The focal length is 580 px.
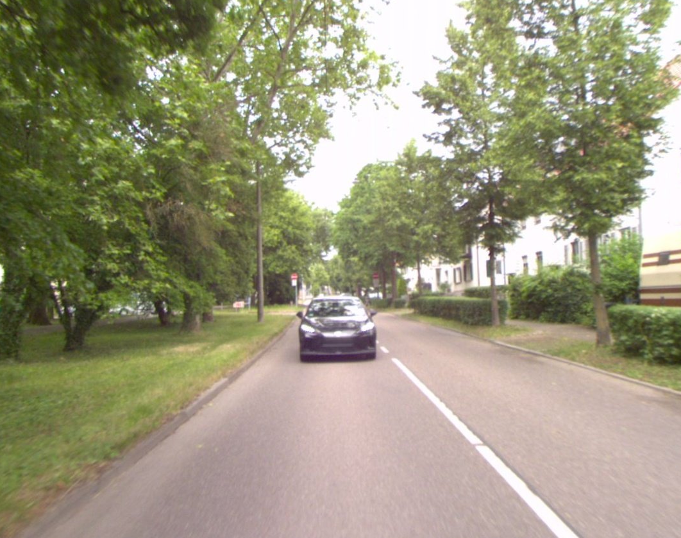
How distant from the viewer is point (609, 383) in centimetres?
977

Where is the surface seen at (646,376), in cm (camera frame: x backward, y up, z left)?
(-954, -178, -503)

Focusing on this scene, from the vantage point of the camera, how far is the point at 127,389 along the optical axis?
9.73m

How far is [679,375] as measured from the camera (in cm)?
905

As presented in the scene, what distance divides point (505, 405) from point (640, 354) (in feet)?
12.5

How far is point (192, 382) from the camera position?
10.3 m

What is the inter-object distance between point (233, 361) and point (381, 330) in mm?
11806

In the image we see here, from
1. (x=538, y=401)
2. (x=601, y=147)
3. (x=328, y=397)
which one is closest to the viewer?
(x=538, y=401)

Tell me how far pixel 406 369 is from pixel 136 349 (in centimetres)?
906

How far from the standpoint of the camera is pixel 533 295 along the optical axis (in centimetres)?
2504

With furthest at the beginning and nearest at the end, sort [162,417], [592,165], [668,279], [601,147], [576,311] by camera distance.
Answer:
[576,311]
[668,279]
[601,147]
[592,165]
[162,417]

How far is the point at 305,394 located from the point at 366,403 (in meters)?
1.37

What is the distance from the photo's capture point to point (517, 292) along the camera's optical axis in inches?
1056

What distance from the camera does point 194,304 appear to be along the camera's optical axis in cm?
1702

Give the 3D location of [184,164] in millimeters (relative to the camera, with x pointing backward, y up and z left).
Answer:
(-14491, 2542, 3832)

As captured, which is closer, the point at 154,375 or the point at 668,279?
the point at 154,375

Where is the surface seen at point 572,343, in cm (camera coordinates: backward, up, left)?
(-1568, -203, -626)

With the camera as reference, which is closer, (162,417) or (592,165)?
(162,417)

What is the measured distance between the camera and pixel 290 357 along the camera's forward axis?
15.5 meters

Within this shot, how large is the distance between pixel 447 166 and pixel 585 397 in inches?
497

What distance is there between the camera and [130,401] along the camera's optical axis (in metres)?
8.48

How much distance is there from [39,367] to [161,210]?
5.94 meters

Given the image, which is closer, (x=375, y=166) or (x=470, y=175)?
(x=470, y=175)
